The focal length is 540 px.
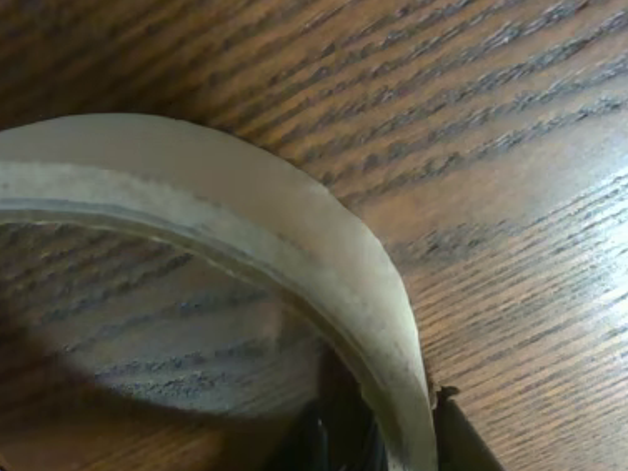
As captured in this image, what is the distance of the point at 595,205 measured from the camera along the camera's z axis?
0.263 ft

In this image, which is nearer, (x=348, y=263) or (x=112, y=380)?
(x=348, y=263)

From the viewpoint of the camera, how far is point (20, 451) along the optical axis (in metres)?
0.107

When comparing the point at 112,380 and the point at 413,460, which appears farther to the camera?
the point at 112,380

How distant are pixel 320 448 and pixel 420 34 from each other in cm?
5.9

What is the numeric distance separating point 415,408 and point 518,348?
0.028 m

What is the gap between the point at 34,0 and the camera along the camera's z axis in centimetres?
7.5

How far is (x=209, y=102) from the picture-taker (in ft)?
0.257

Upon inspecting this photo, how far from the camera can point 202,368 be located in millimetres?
97

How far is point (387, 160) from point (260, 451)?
0.061 meters

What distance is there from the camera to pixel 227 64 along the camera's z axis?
0.076 meters

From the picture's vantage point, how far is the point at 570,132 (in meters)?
0.076

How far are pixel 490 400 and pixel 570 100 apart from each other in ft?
0.180

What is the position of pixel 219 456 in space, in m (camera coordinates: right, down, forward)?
(-0.017, 0.042, 0.105)

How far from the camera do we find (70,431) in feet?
0.343

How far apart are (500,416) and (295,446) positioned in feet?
0.142

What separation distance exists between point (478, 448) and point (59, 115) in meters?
0.075

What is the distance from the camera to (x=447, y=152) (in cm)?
7.8

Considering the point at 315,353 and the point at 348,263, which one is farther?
the point at 315,353

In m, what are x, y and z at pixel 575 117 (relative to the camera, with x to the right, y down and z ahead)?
(0.038, -0.017, 0.075)

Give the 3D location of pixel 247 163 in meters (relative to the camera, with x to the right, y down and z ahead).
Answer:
(-0.009, -0.010, 0.075)
